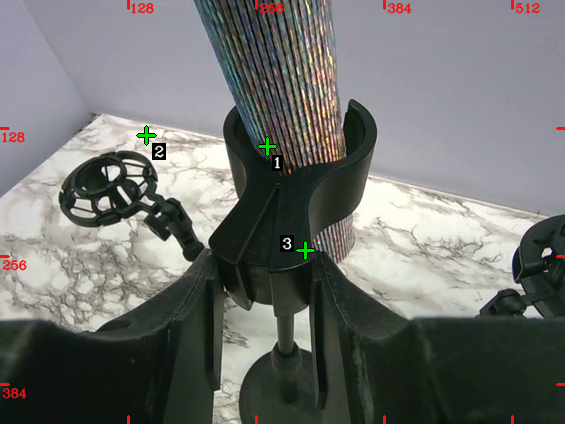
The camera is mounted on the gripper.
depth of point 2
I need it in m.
0.706m.
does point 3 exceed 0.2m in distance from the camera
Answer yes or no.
No.
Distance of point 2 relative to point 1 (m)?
0.650m.
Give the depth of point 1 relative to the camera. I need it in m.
0.133m.
